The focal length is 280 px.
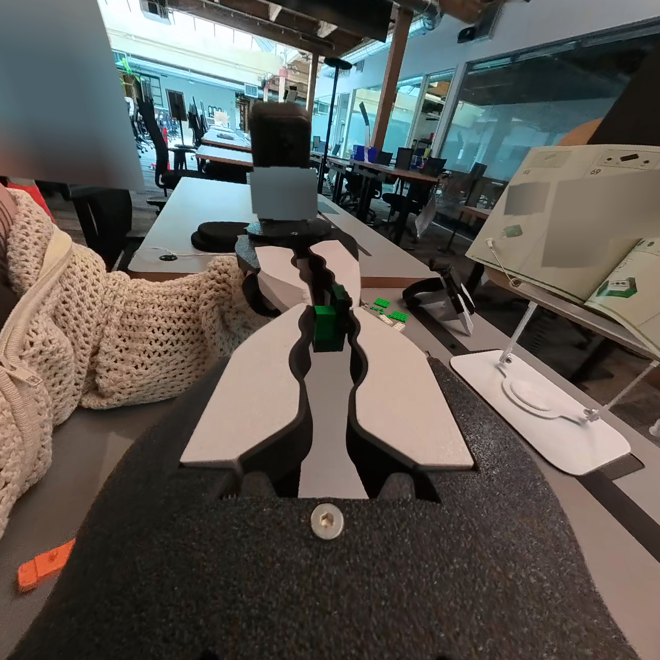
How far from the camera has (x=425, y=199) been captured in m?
3.53

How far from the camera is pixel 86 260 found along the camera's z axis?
300 millimetres

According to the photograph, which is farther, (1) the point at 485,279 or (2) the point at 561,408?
(1) the point at 485,279

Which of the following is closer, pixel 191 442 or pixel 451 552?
pixel 451 552

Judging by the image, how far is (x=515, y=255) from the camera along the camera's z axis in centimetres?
40.7

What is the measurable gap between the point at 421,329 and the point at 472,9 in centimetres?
624.9

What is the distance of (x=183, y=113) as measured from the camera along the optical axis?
3639 millimetres

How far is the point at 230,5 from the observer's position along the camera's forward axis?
484.8 cm

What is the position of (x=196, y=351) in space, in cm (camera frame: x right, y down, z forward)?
(-14.8, 2.4, 30.8)

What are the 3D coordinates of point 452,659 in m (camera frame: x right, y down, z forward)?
(0.016, 0.043, 0.036)

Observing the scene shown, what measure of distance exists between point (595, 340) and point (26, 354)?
3072 mm

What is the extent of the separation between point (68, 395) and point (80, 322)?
72mm

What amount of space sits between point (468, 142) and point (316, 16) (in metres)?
2.92

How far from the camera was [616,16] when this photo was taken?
281.8cm

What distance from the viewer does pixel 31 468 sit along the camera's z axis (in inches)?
8.54

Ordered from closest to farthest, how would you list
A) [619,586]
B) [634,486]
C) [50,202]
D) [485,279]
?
[619,586] → [634,486] → [485,279] → [50,202]

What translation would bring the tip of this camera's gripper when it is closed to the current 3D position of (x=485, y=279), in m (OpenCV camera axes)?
(1.426, -0.449, 2.396)

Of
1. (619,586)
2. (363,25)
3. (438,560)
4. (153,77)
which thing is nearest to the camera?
(438,560)

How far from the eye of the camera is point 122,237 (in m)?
1.08

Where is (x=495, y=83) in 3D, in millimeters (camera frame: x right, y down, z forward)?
(2483, -3713, 4163)

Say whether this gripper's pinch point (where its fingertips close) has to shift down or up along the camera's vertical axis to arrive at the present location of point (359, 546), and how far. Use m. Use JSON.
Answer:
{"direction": "down", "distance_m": 0.046}

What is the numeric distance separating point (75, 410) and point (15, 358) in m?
0.14

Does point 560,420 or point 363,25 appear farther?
point 363,25

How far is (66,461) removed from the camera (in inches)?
10.33

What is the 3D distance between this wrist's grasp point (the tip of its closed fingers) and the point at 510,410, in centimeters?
40.4

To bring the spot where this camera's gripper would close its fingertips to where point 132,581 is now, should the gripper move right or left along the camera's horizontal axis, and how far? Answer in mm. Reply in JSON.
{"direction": "left", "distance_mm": 30}

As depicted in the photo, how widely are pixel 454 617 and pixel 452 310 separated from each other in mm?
612
